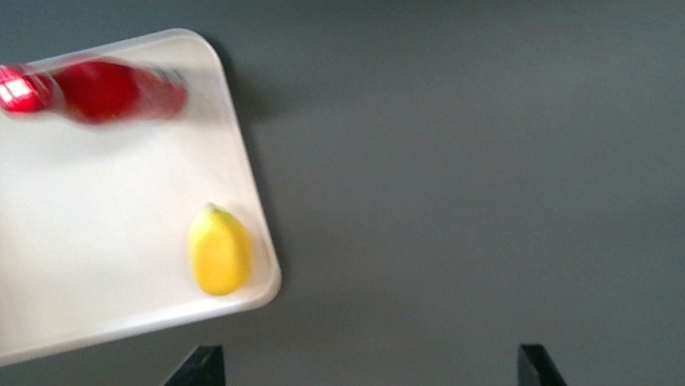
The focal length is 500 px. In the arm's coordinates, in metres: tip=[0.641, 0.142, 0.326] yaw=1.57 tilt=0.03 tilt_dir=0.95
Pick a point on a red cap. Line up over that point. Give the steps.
Red cap: pixel (18, 90)
Going straight down, the gripper lands at: (378, 187)
Error right in the picture: about -0.198 m
Error up in the picture: about 0.089 m
Picture right, in the arm's axes = (cos(yaw), sin(yaw)) = (cos(1.57), sin(1.57)) = (0.001, 1.000)
Picture up, in the arm's axes = (-sin(yaw), cos(yaw)) = (-1.000, 0.001)
Move = error right * picture right + error up * picture up = -0.198 * (0.001, 1.000) + 0.089 * (-1.000, 0.001) = (-0.089, -0.198) m
Goal = tip + move = (0.641, 0.142) + (-0.089, -0.198) = (0.552, -0.056) m
Length of the move = sqrt((-0.089)^2 + (-0.198)^2) = 0.217 m
Lined up to begin with (within 0.02 m)? 0.217 >= 0.02, so no
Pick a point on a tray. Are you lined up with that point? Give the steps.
Tray: pixel (87, 210)
Going straight down, the gripper lands at: (378, 187)
Error right in the picture: about -0.278 m
Error up in the picture: about -0.016 m
Picture right, in the arm's axes = (cos(yaw), sin(yaw)) = (cos(1.57), sin(1.57)) = (0.001, 1.000)
Picture up, in the arm's axes = (-sin(yaw), cos(yaw)) = (-1.000, 0.001)
Move = error right * picture right + error up * picture up = -0.278 * (0.001, 1.000) + (-0.016) * (-1.000, 0.001) = (0.016, -0.278) m
Goal = tip + move = (0.641, 0.142) + (0.016, -0.278) = (0.657, -0.136) m
Length of the move = sqrt(0.016^2 + (-0.278)^2) = 0.278 m
Lined up (within 0.02 m)? 0.278 >= 0.02, so no
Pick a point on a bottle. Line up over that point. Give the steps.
Bottle: pixel (96, 91)
Going straight down, the gripper lands at: (378, 187)
Error right in the picture: about -0.183 m
Error up in the picture: about 0.090 m
Picture right, in the arm's axes = (cos(yaw), sin(yaw)) = (cos(1.57), sin(1.57)) = (0.001, 1.000)
Picture up, in the arm's axes = (-sin(yaw), cos(yaw)) = (-1.000, 0.001)
Move = error right * picture right + error up * picture up = -0.183 * (0.001, 1.000) + 0.090 * (-1.000, 0.001) = (-0.090, -0.183) m
Goal = tip + move = (0.641, 0.142) + (-0.090, -0.183) = (0.551, -0.041) m
Length of the move = sqrt((-0.090)^2 + (-0.183)^2) = 0.204 m
Lined up to begin with (within 0.02 m)? 0.204 >= 0.02, so no
